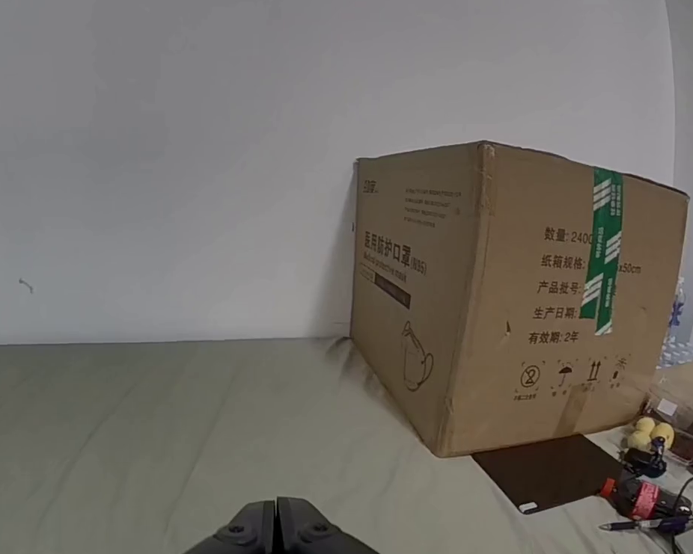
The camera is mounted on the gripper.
Query: Check whether the distance from the camera to the surface at (382,524) is below 100 cm. Write 1 for yes and 0 for no.
Result: 1
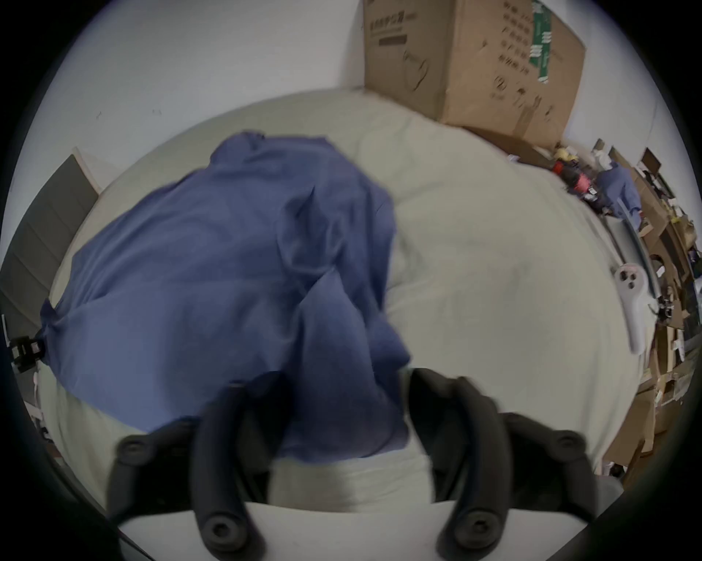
Query: Check whether the distance from the camera to the surface at (386,321) is below 20 cm. Write 1 for yes and 0 for no.
Result: 1
